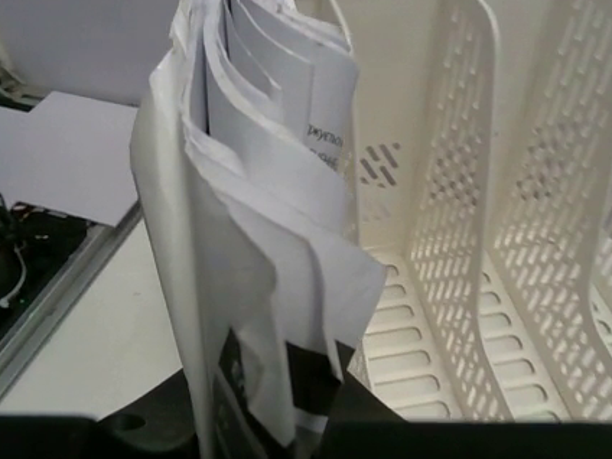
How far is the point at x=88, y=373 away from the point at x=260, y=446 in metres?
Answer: 0.444
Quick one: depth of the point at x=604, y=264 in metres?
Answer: 0.466
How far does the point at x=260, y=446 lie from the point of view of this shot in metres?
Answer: 0.069
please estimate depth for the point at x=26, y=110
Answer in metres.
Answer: 0.731
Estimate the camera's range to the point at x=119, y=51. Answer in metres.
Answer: 0.676
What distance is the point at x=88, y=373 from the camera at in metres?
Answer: 0.466
